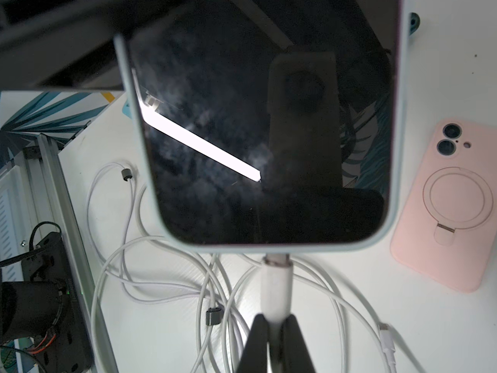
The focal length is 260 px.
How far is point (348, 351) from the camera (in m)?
0.248
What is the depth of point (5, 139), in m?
0.477
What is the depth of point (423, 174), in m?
0.264
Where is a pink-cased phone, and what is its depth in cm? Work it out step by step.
Position in the image: (459, 193)
Edges: (430, 277), (483, 125)
Size in the image = √((483 − 430)² + (277 − 125)²) = 161 px
Actual size ≈ 15.4 cm
Depth = focal length × actual size ÷ size in the image = 260 × 15.4 ÷ 161 = 24.9 cm
